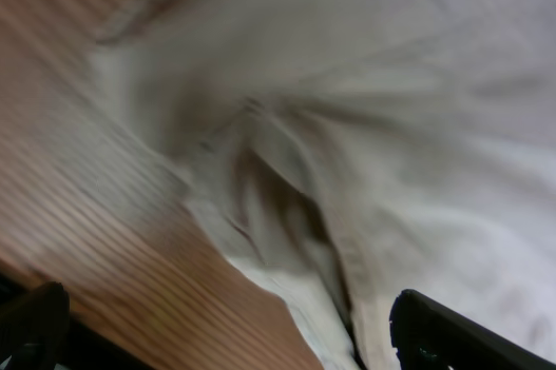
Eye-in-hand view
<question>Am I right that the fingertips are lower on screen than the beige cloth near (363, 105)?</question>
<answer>Yes.</answer>
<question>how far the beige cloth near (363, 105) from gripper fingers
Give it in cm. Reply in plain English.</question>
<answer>Looks like 9.1 centimetres.</answer>
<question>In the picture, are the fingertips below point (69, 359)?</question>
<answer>No.</answer>
